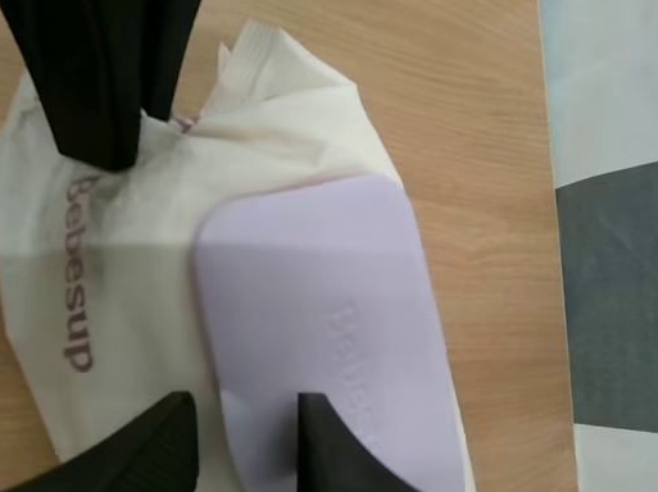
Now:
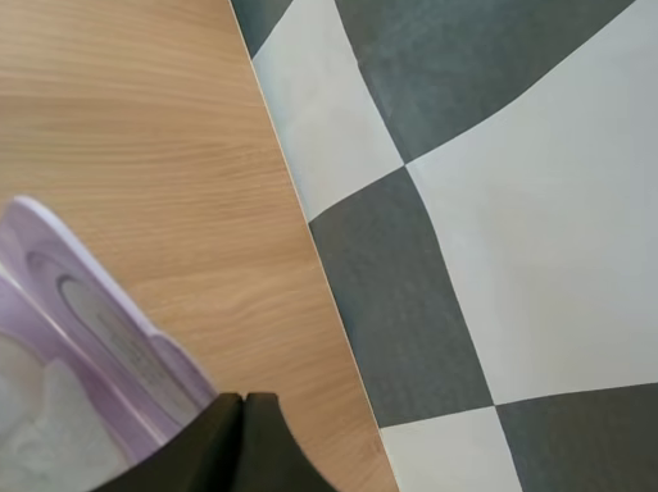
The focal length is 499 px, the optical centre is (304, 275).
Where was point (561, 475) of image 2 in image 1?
out of view
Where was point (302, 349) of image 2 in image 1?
[524, 316]
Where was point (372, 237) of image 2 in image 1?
[636, 221]
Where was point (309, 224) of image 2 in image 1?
[556, 191]
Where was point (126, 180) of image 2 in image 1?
[409, 91]
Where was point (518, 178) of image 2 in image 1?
out of view
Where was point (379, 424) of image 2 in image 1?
[575, 419]
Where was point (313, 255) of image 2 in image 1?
[553, 224]
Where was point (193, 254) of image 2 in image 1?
[450, 185]
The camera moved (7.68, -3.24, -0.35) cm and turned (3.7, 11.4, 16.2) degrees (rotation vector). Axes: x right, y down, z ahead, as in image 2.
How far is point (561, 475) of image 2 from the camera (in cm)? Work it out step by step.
Match in image 1: out of view, so can't triangulate
Estimated depth ≈ 25.1 cm
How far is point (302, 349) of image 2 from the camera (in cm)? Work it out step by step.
Match in image 1: (524, 316)
Lens distortion: small
With the camera's turn undone = (524, 316) rotated by (-3.7, -11.4, -16.2) degrees = (422, 299)
Disparity in x = 422 - 302 = 120 px
Pixels from centre = 422 - 304 = 118 px
Depth = (focal length * move right - pixels from centre * move ahead) / disparity = (499 * 7.68 - 118 * (-0.35)) / 120 = (3832.32 - (-41.3)) / 120 = 3873.62 / 120 = 32.3 cm
